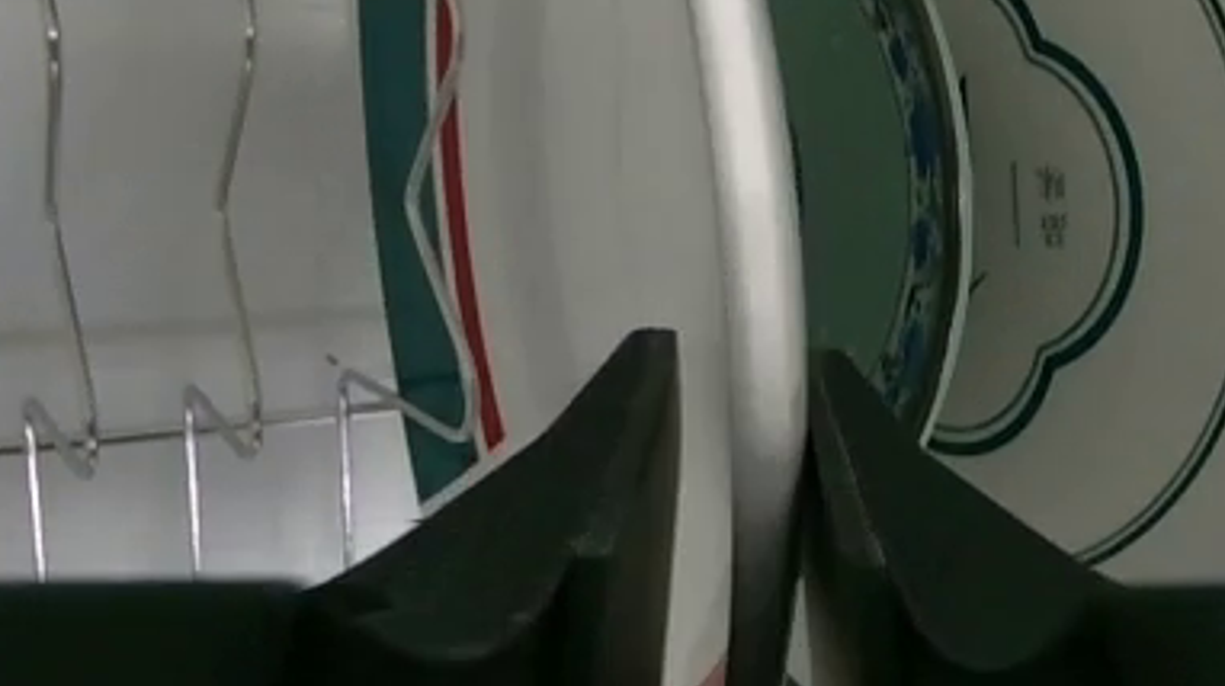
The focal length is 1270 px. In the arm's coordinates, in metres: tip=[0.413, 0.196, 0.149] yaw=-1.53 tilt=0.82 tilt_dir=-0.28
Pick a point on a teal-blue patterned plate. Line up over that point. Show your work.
Teal-blue patterned plate: at (861, 142)
Spot straight below the gripper: (647, 316)
Offset right in the image: about 0.037 m
Offset up in the image: about 0.024 m
Image right, in the arm's axes = (cos(yaw), sin(yaw)) = (cos(-1.53), sin(-1.53)) = (0.041, -0.999)
Image up, in the arm's axes = (-sin(yaw), cos(yaw)) = (0.999, 0.041)
Move = offset right * image right + offset up * image up = 0.037 * (0.041, -0.999) + 0.024 * (0.999, 0.041) = (0.025, -0.036) m
Goal = tip + move = (0.413, 0.196) + (0.025, -0.036) = (0.438, 0.160) m
Length of the move = sqrt(0.025^2 + (-0.036)^2) = 0.044 m
Lined up already (within 0.02 m)? 0.044 >= 0.02, so no
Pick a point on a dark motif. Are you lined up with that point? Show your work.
Dark motif: at (1133, 190)
Spot straight below the gripper: (647, 316)
Offset right in the image: about 0.071 m
Offset up in the image: about 0.017 m
Image right, in the arm's axes = (cos(yaw), sin(yaw)) = (cos(-1.53), sin(-1.53)) = (0.041, -0.999)
Image up, in the arm's axes = (-sin(yaw), cos(yaw)) = (0.999, 0.041)
Move = offset right * image right + offset up * image up = 0.071 * (0.041, -0.999) + 0.017 * (0.999, 0.041) = (0.020, -0.070) m
Goal = tip + move = (0.413, 0.196) + (0.020, -0.070) = (0.433, 0.126) m
Length of the move = sqrt(0.020^2 + (-0.070)^2) = 0.073 m
Lined up (within 0.02 m)? 0.073 >= 0.02, so no
